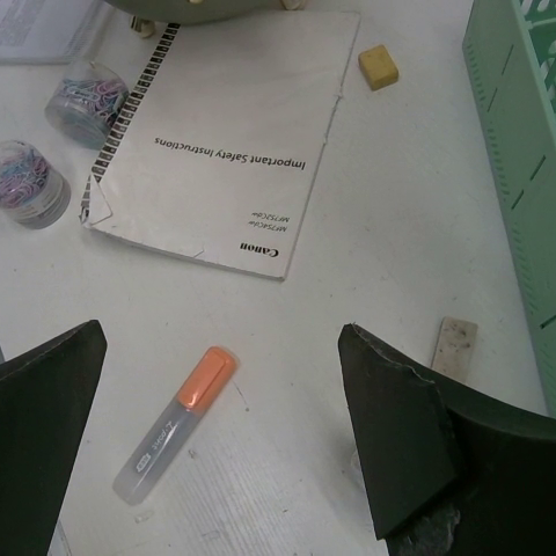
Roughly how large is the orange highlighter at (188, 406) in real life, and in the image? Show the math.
Real span ≈ 12.3 cm
Opposite edges: (122, 499), (227, 353)
Span in pixels = sqrt((227 - 122)^2 + (499 - 353)^2) = 180 px
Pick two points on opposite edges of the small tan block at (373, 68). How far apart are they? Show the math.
Real span ≈ 2.4 cm
Opposite edges: (363, 74), (391, 60)
Span in pixels = sqrt((391 - 363)^2 + (74 - 60)^2) = 31 px
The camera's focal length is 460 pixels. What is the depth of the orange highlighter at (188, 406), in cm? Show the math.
Distance = focal length * real span / span in pixels = 460 * 12.3 / 180 = 31.4 cm
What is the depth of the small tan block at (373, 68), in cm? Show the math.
Distance = focal length * real span / span in pixels = 460 * 2.4 / 31 = 35.6 cm
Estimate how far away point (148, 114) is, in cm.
40.1
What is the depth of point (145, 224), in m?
0.36
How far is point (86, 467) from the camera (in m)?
0.32
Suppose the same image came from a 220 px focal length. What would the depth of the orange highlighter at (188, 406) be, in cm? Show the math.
Distance = focal length * real span / span in pixels = 220 * 12.3 / 180 = 15.0 cm
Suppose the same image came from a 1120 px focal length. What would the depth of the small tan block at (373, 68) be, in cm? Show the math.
Distance = focal length * real span / span in pixels = 1120 * 2.4 / 31 = 86.7 cm
